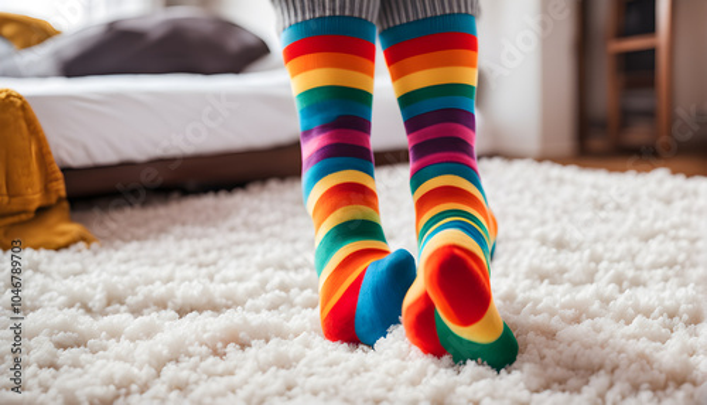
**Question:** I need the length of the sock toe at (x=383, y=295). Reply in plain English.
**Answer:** The overall length of the sock toe at (x=383, y=295) works out to 3.9 in.

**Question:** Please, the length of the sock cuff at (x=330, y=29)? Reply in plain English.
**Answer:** Lengthwise, the sock cuff at (x=330, y=29) comes in at around 4.2 in.

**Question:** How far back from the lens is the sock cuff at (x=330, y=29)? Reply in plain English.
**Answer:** From where the picture was taken, the sock cuff at (x=330, y=29) is about 37.7 in away.

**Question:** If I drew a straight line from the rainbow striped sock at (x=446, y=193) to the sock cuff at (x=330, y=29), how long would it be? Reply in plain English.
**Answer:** The actual distance between the rainbow striped sock at (x=446, y=193) and the sock cuff at (x=330, y=29) is close to 9.1 in.

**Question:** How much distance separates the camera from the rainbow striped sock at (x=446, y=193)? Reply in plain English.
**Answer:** The depth of the rainbow striped sock at (x=446, y=193) is 36.0 in.

